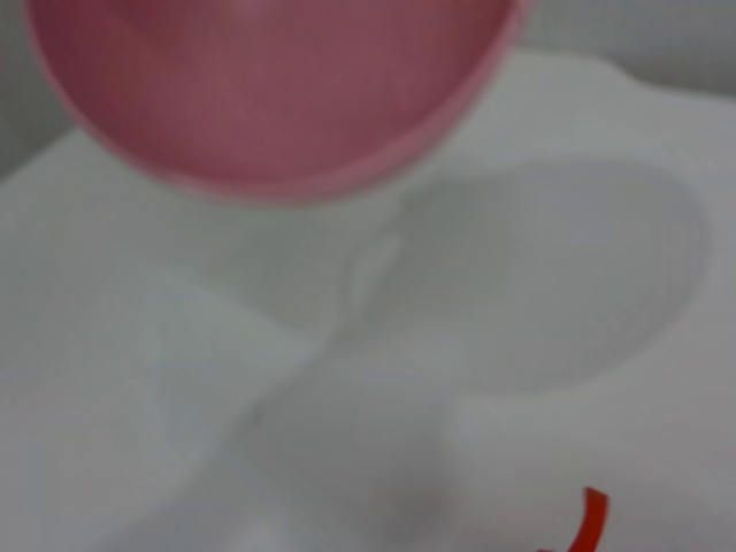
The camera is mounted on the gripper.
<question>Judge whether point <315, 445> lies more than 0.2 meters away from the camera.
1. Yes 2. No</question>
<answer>1.</answer>
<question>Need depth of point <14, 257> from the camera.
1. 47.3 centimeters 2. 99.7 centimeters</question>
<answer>1.</answer>
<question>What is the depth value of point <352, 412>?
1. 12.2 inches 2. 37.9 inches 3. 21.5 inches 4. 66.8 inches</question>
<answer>1.</answer>
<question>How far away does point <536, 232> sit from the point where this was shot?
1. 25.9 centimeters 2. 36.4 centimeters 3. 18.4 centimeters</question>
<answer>2.</answer>
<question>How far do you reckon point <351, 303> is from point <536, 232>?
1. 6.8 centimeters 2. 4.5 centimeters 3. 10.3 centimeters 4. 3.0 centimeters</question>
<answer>3.</answer>
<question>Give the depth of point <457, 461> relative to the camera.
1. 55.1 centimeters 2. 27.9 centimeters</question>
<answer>2.</answer>
